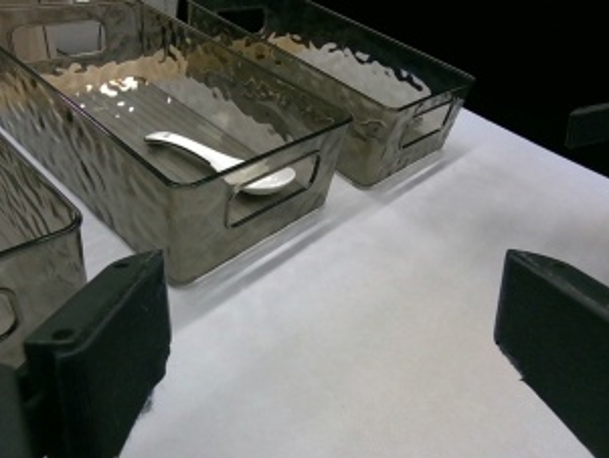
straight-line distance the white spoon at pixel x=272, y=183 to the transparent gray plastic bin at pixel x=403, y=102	23.2 centimeters.
